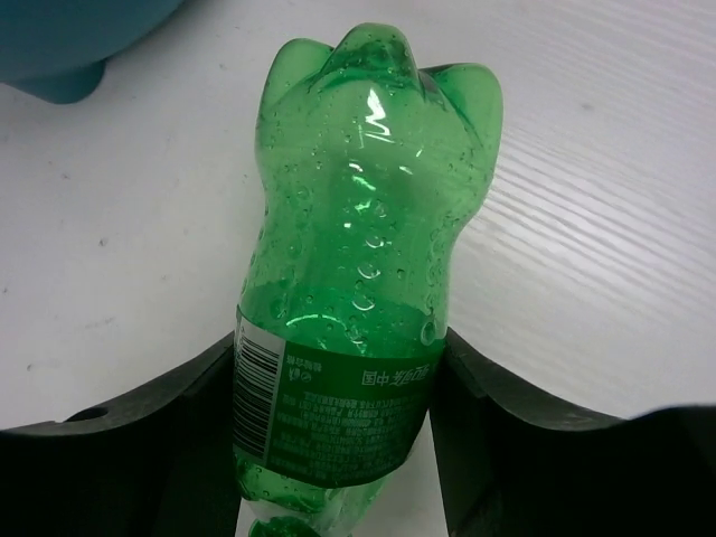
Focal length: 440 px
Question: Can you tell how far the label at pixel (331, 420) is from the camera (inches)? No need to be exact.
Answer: 4 inches

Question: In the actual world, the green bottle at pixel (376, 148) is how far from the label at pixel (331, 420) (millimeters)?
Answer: 59 millimeters

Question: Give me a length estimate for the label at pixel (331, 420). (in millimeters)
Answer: 46 millimeters

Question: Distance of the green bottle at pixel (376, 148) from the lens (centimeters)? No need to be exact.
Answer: 10 centimeters

